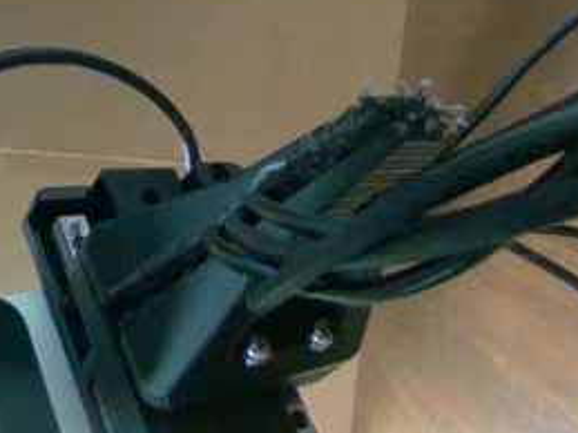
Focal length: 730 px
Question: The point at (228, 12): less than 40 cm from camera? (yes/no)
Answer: no

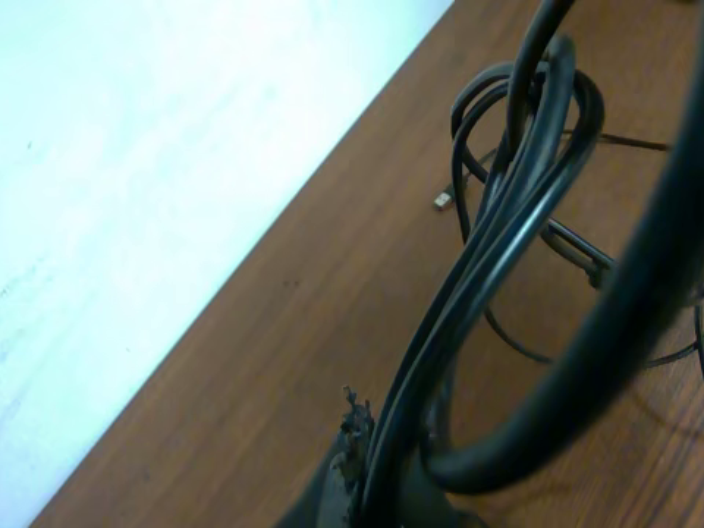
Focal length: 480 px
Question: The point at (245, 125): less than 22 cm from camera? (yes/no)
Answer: no

